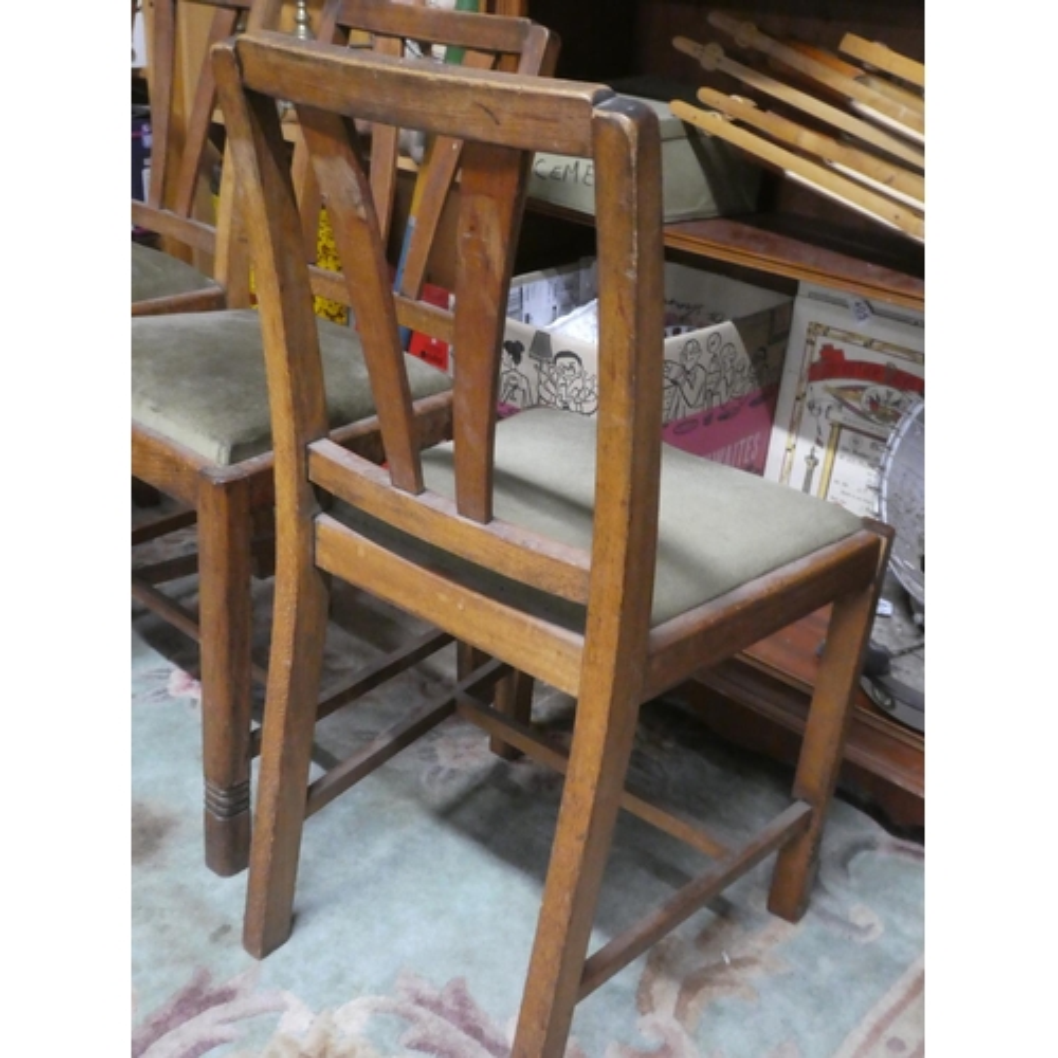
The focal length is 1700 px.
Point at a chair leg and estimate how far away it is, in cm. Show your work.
Pixel: (286, 752)
Edges: (265, 955), (307, 544)
Size in pixels = √((307 − 265)² + (955 − 544)²) = 413 px
Physical size ≈ 39.7 cm
Depth = focal length × physical size ÷ size in pixels = 1700 × 39.7 ÷ 413 = 163.4 cm
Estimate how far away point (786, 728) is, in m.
1.984
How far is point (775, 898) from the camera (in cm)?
181.0
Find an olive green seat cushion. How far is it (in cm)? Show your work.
Pixel: (690, 515)
Edges: (339, 506), (860, 527)
Size in pixels = √((860 − 339)² + (527 − 506)²) = 521 px
Physical size ≈ 47.7 cm
Depth = focal length × physical size ÷ size in pixels = 1700 × 47.7 ÷ 521 = 155.6 cm
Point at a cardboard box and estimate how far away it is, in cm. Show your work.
Pixel: (692, 367)
Edges: (506, 331), (779, 377)
Size in pixels = √((779 − 506)² + (377 − 331)²) = 277 px
Physical size ≈ 35.3 cm
Depth = focal length × physical size ÷ size in pixels = 1700 × 35.3 ÷ 277 = 216.6 cm
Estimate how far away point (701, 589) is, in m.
1.469
